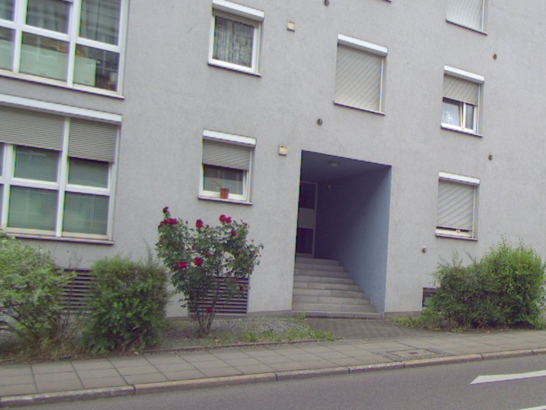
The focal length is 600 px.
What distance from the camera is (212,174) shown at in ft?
43.7

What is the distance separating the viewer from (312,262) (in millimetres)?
16250

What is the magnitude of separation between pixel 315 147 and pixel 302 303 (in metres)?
3.49

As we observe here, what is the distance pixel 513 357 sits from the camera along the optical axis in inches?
367

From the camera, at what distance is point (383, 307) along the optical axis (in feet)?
47.6

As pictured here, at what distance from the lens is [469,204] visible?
628 inches

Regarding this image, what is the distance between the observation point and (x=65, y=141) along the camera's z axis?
1218 cm

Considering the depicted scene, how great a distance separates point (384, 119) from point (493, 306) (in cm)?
517

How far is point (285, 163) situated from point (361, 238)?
3.29 meters

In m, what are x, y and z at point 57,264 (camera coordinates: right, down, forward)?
(-3.21, 0.88, 9.58)

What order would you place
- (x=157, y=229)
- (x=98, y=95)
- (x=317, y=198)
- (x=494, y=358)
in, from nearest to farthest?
(x=494, y=358), (x=157, y=229), (x=98, y=95), (x=317, y=198)

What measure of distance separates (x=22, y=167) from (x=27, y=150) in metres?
0.35

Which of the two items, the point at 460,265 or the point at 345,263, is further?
the point at 345,263

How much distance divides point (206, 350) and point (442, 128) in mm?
9248

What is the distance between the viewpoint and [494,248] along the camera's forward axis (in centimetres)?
1311

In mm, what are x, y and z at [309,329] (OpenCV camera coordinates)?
(703, 2297, 11476)

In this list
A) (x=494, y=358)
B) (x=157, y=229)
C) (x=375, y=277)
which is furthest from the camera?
(x=375, y=277)

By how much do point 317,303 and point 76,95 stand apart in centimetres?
665

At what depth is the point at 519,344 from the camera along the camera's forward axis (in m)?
10.3

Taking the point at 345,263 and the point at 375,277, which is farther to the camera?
the point at 345,263

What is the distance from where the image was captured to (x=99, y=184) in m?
12.4

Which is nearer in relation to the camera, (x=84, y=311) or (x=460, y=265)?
(x=84, y=311)

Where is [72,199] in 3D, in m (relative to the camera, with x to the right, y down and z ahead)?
(-3.78, -0.07, 12.23)
